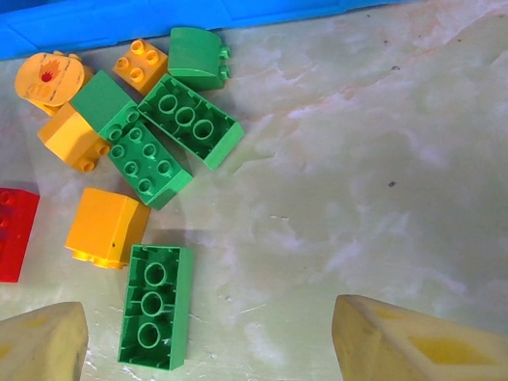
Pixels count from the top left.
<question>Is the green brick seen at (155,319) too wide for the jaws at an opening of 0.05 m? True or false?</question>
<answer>false</answer>
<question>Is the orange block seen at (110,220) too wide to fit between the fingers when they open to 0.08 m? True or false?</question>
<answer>false</answer>
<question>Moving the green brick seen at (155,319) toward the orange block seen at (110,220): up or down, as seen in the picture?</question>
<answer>up</answer>
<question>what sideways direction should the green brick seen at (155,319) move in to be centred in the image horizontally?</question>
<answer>right</answer>
